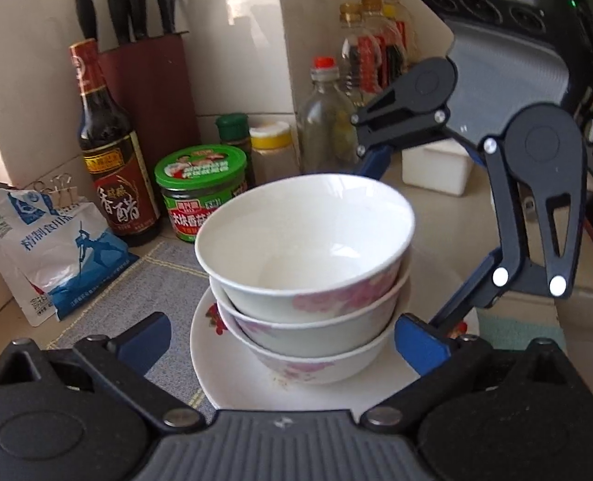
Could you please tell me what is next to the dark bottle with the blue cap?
The dark bottle's cap is actually red, not blue, and a round container with a green lid stands next to it.
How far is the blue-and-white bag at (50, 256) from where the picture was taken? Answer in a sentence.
I'd say 27.9cm.
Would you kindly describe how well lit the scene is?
Fairly bright, with soft natural-looking light.
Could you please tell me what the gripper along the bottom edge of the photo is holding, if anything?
It does not appear to be holding anything, as its fingers are spread open.
